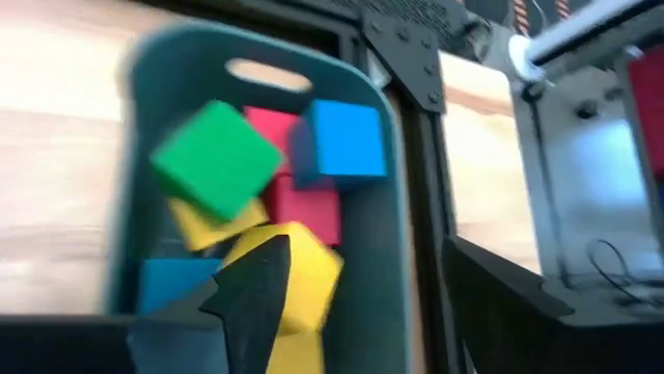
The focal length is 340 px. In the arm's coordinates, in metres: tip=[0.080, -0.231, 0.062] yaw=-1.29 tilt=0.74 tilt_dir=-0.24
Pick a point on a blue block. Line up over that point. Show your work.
Blue block: at (335, 139)
Spot straight below the gripper: (332, 251)
Offset right in the picture ~ -0.006 m
Offset up in the picture ~ 0.040 m
Picture right, in the arm's axes = (cos(yaw), sin(yaw)) = (cos(-1.29), sin(-1.29)) = (0.277, -0.961)
Picture up, in the arm's axes = (-sin(yaw), cos(yaw)) = (0.961, 0.277)
Move = offset right * picture right + offset up * picture up = -0.006 * (0.277, -0.961) + 0.040 * (0.961, 0.277) = (0.037, 0.017) m
Target = tip + move = (0.080, -0.231) + (0.037, 0.017) = (0.117, -0.214) m
Distance to move = sqrt(0.037**2 + 0.017**2) = 0.041 m
Already lined up (within 0.02 m)? 0.041 >= 0.02, so no
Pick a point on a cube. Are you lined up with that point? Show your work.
Cube: at (215, 161)
Spot straight below the gripper: (332, 251)
Offset right in the picture ~ -0.048 m
Offset up in the picture ~ 0.025 m
Picture right, in the arm's axes = (cos(yaw), sin(yaw)) = (cos(-1.29), sin(-1.29)) = (0.277, -0.961)
Picture up, in the arm's axes = (-sin(yaw), cos(yaw)) = (0.961, 0.277)
Move = offset right * picture right + offset up * picture up = -0.048 * (0.277, -0.961) + 0.025 * (0.961, 0.277) = (0.011, 0.053) m
Target = tip + move = (0.080, -0.231) + (0.011, 0.053) = (0.091, -0.178) m
Distance to move = sqrt(0.011**2 + 0.053**2) = 0.054 m
Lined up (within 0.02 m)? 0.054 >= 0.02, so no
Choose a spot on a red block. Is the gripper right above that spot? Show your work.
Red block: at (307, 207)
Spot straight below the gripper: (332, 251)
Offset right in the picture ~ -0.006 m
Offset up in the picture ~ 0.019 m
Picture right, in the arm's axes = (cos(yaw), sin(yaw)) = (cos(-1.29), sin(-1.29)) = (0.277, -0.961)
Picture up, in the arm's axes = (-sin(yaw), cos(yaw)) = (0.961, 0.277)
Move = offset right * picture right + offset up * picture up = -0.006 * (0.277, -0.961) + 0.019 * (0.961, 0.277) = (0.017, 0.011) m
Target = tip + move = (0.080, -0.231) + (0.017, 0.011) = (0.097, -0.220) m
Distance to move = sqrt(0.017**2 + 0.011**2) = 0.02025 m
Lined up (within 0.02 m)? 0.02025 >= 0.02, so no
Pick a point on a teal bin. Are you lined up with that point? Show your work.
Teal bin: at (181, 77)
Spot straight below the gripper: (332, 251)
Offset right in the picture ~ -0.062 m
Offset up in the picture ~ 0.064 m
Picture right, in the arm's axes = (cos(yaw), sin(yaw)) = (cos(-1.29), sin(-1.29)) = (0.277, -0.961)
Picture up, in the arm's axes = (-sin(yaw), cos(yaw)) = (0.961, 0.277)
Move = offset right * picture right + offset up * picture up = -0.062 * (0.277, -0.961) + 0.064 * (0.961, 0.277) = (0.044, 0.077) m
Target = tip + move = (0.080, -0.231) + (0.044, 0.077) = (0.124, -0.154) m
Distance to move = sqrt(0.044**2 + 0.077**2) = 0.089 m
Lined up (within 0.02 m)? 0.089 >= 0.02, so no
